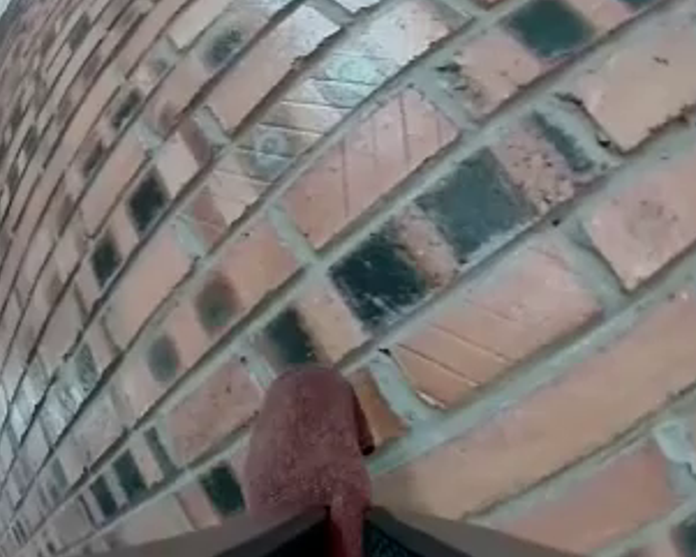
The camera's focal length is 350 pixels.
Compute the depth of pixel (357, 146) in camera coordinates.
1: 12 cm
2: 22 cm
2: 22 cm
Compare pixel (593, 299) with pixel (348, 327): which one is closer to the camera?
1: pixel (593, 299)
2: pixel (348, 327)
1: pixel (593, 299)
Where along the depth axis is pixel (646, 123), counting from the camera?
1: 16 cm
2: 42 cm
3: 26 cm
1: 16 cm
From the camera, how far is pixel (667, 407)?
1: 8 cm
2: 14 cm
2: 14 cm
